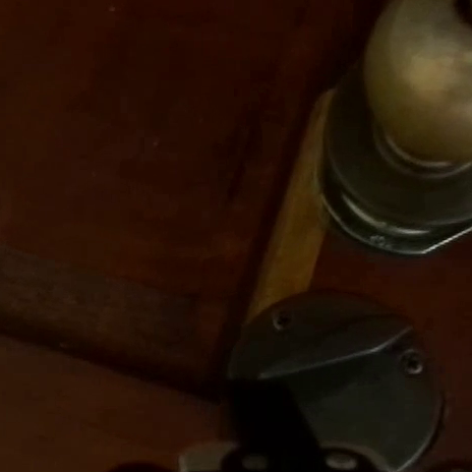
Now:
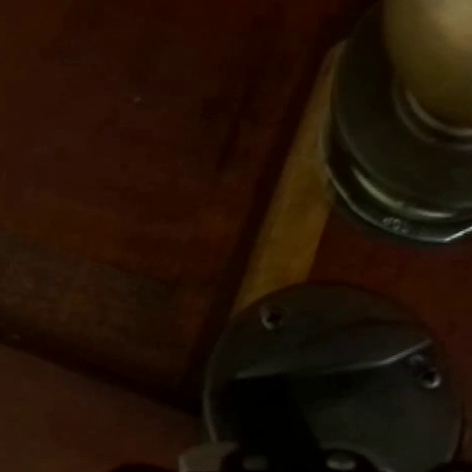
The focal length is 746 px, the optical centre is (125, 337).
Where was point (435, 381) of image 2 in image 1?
[418, 369]
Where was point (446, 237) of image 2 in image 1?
[422, 250]
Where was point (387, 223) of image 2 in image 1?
[373, 240]
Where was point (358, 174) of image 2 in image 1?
[348, 200]
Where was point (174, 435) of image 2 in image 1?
[205, 423]
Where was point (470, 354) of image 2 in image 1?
[447, 346]
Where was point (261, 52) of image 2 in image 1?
[261, 101]
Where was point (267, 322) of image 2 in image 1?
[277, 325]
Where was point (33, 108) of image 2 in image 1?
[67, 153]
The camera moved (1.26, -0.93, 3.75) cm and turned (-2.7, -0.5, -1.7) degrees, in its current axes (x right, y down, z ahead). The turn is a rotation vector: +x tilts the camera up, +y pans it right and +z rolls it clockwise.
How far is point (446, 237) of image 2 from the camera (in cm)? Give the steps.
Match in image 1: (422, 250)
Lens distortion: small
With the camera's turn undone = (422, 250) rotated by (2.7, 0.5, 1.7) degrees = (434, 223)
Disparity in y = 223 − 237 = -14 px
Pixels from centre = 223 − 337 = -114 px
Depth = (focal length × move down − pixels from centre × move ahead) ÷ disparity = (746 × (-0.93) − (-114) × 3.75) ÷ (-14) = (-693.78 − (-427.5)) ÷ (-14) = -266.28 ÷ (-14) = 19.0 cm
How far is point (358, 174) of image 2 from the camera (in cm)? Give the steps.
Match in image 1: (348, 200)
Lens distortion: small
With the camera's turn undone = (348, 200) rotated by (2.7, 0.5, 1.7) degrees = (362, 170)
Disparity in x = 362 − 358 = 4 px, too small to triangulate
Depth ≈ 19.8 cm
